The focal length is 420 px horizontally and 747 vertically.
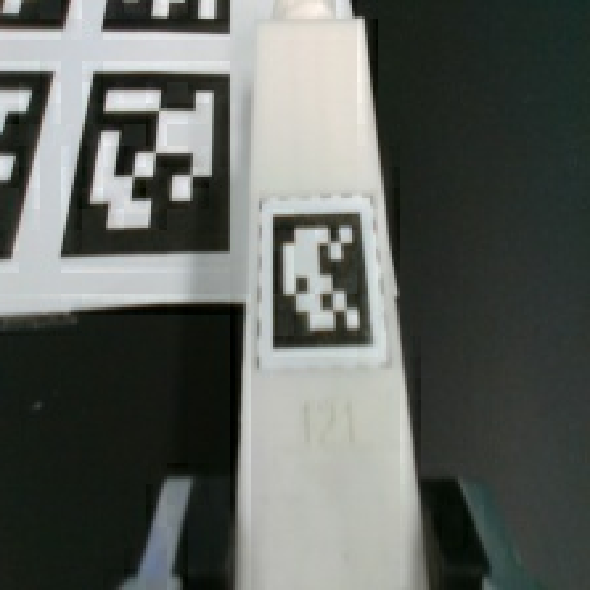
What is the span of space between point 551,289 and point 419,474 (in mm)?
61

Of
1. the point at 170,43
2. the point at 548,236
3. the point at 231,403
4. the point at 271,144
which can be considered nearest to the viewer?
the point at 271,144

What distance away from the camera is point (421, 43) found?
17.3 cm

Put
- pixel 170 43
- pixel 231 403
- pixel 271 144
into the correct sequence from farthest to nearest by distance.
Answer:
pixel 170 43, pixel 231 403, pixel 271 144

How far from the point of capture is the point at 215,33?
0.166 m

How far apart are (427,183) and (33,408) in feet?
0.409

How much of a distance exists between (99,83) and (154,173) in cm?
3.4

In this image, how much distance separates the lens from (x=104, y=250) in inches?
4.96

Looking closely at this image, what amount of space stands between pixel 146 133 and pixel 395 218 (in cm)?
8.6

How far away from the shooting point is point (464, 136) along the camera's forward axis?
15.5 cm

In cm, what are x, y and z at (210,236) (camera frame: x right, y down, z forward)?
(-2.6, -1.0, 13.0)

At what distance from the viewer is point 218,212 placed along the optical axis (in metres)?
0.134

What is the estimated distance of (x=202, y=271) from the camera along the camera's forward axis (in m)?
0.126

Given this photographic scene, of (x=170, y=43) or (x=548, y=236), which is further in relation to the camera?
(x=170, y=43)

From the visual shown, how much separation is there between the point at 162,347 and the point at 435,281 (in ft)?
0.269

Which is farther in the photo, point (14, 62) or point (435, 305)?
point (14, 62)

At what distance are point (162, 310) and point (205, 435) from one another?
2.6cm

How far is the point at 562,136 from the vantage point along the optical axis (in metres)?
0.158

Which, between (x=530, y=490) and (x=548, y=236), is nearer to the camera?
(x=530, y=490)

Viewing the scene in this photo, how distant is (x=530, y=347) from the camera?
0.123 metres

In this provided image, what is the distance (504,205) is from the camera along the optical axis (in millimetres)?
144

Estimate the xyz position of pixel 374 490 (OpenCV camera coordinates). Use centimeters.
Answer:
(1.2, 1.7, 6.5)

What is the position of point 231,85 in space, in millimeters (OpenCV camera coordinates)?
(-24, -44, 155)
